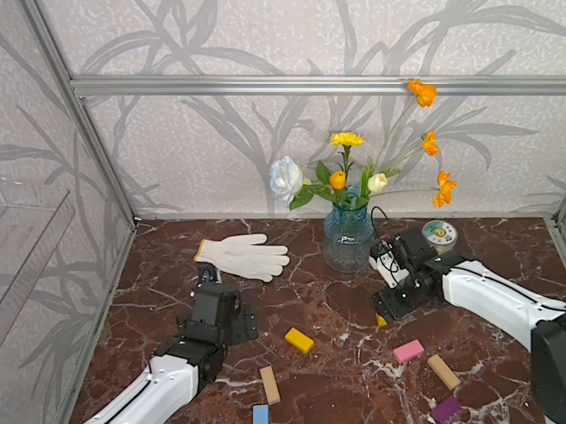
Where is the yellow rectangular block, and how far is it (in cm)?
(301, 342), 98.8 cm
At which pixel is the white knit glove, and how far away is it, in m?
(250, 256), 1.146 m
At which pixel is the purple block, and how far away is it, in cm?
(444, 412), 89.4 cm
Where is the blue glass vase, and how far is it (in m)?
(349, 234), 1.033 m
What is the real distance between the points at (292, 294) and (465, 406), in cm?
45.1
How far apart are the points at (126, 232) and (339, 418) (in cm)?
79.6
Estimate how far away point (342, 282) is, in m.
1.099
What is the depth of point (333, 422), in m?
0.887
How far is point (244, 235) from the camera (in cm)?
119.3
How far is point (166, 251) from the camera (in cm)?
116.4
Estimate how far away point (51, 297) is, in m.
0.939
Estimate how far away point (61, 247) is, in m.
0.973
